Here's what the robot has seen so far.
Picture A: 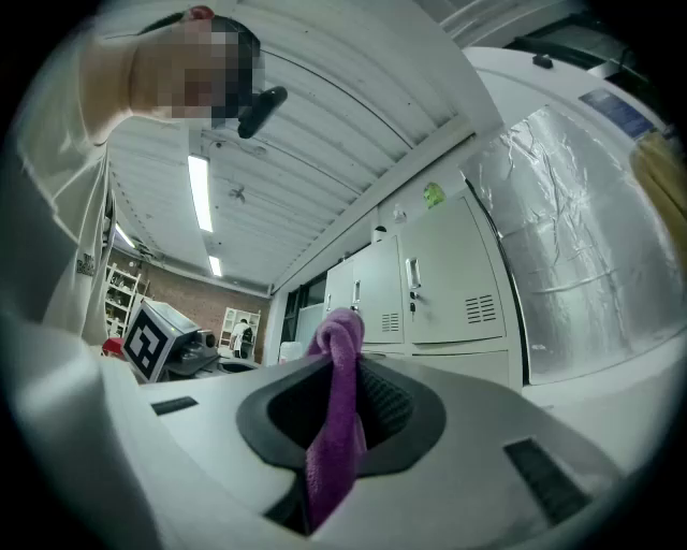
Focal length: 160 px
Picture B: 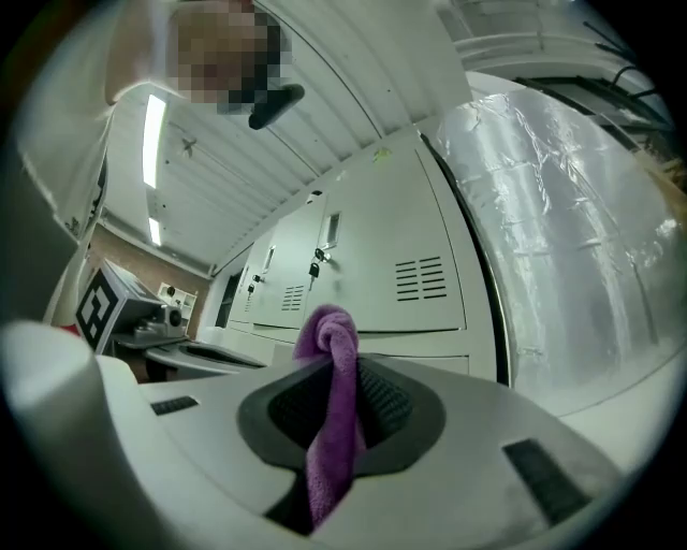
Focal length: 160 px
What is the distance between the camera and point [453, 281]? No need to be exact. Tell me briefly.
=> Approximately 18 centimetres.
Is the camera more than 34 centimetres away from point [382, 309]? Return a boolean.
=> False
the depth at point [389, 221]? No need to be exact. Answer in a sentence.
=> I'd estimate 28 centimetres.
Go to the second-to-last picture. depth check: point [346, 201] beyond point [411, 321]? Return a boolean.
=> True
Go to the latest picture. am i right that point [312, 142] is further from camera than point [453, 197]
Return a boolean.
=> True
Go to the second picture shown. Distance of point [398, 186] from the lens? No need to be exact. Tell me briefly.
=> 30 centimetres.
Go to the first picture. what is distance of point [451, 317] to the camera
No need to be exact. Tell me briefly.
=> Approximately 36 centimetres.
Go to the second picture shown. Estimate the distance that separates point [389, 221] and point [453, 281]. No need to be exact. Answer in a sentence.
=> My estimate is 15 centimetres.
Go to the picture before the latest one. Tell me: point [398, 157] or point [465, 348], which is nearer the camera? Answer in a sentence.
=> Point [465, 348] is closest.
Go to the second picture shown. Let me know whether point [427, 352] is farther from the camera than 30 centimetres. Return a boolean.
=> False
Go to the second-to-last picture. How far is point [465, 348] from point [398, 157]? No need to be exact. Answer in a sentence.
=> It's about 155 centimetres.
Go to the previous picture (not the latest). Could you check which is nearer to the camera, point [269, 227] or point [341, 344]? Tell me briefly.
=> Point [341, 344].
